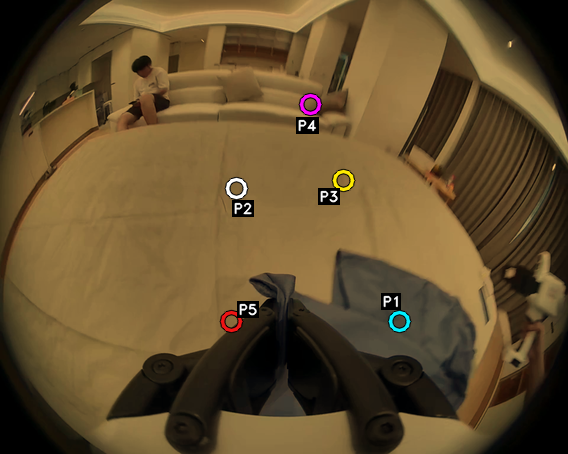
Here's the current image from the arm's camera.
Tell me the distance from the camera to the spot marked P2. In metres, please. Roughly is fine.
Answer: Roughly 0.32 metres from the viewpoint.
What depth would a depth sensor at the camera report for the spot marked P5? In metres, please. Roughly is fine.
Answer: Close to 0.17 metres.
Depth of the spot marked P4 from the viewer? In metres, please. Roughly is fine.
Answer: 1.72 metres.
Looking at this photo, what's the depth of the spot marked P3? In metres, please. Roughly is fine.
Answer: Looks like 0.45 metres.
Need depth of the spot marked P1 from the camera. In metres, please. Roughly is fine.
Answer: I'd estimate 0.18 metres.
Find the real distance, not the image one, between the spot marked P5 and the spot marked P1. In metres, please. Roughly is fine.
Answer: ~0.23 metres
